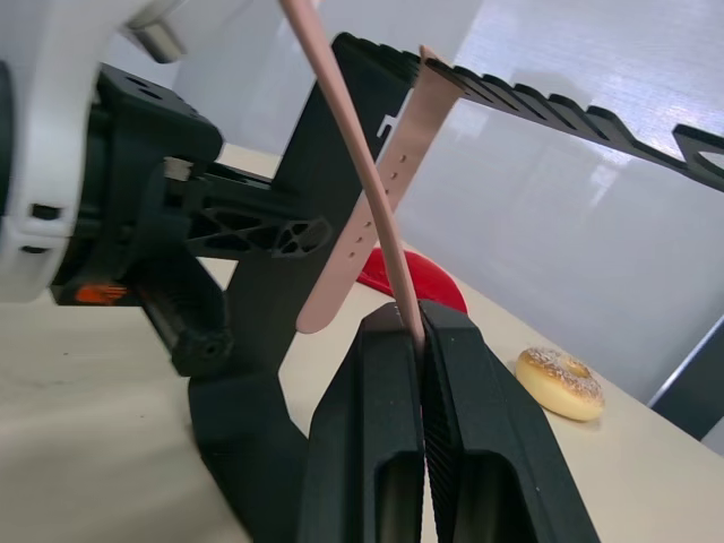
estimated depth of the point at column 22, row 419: 0.161 m
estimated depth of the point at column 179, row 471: 0.173 m
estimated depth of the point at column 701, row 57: 0.642 m
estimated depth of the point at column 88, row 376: 0.192 m
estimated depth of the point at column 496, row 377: 0.068 m
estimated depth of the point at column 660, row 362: 0.662 m
